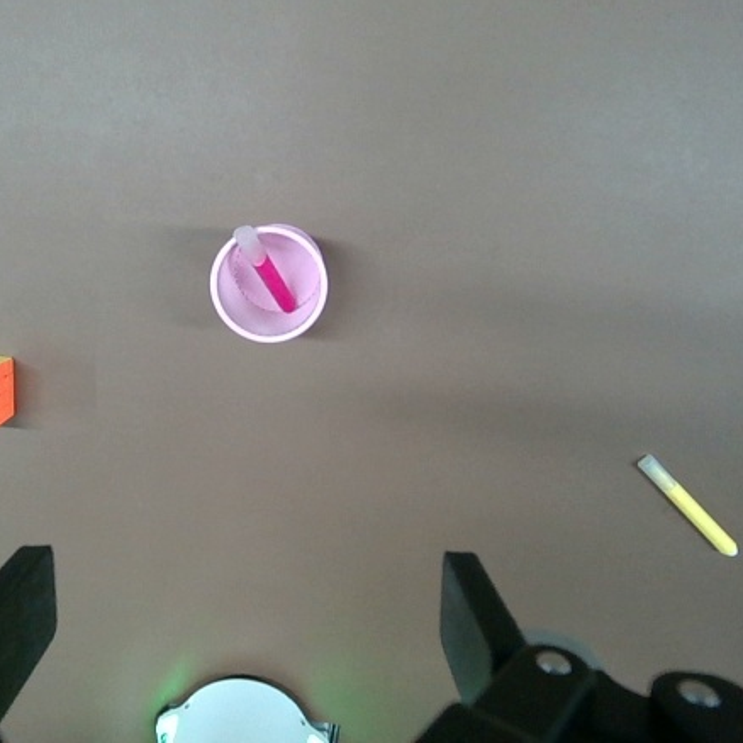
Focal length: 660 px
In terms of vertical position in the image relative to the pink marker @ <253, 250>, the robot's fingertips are further down.
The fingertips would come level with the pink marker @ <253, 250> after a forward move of 34.2 centimeters.
